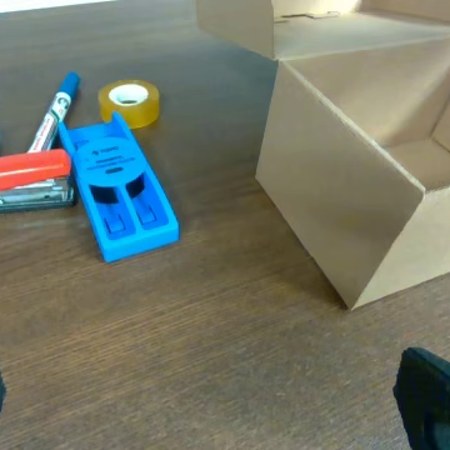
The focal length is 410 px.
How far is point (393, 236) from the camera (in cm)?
20.6
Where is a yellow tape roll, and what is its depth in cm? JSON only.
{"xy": [130, 95], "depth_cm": 37.3}
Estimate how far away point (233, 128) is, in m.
0.380
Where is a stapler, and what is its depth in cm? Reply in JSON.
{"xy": [16, 183], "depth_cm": 27.3}
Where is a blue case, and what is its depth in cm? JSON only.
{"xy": [126, 205], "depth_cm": 27.8}
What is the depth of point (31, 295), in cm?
25.2
